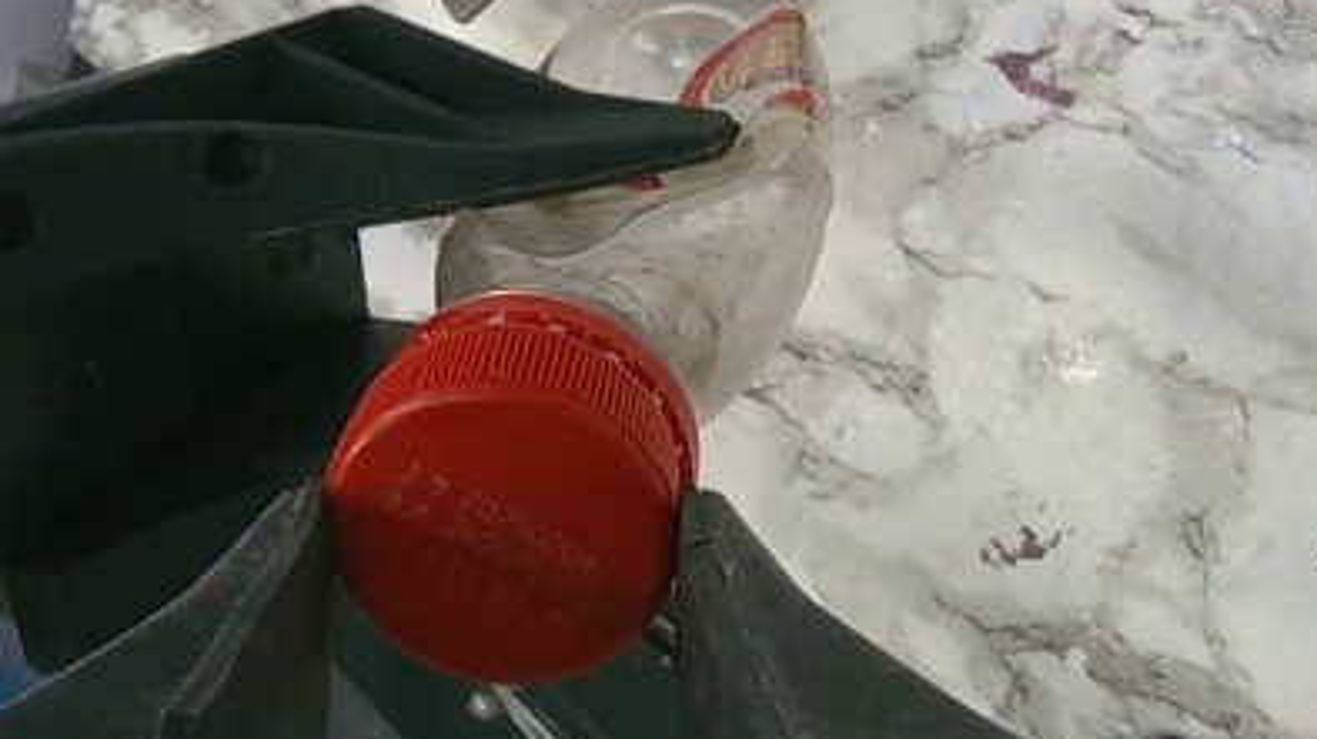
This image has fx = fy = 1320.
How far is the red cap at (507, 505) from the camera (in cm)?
14.6
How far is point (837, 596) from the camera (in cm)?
42.1
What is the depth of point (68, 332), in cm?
19.8
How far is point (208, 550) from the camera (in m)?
0.205
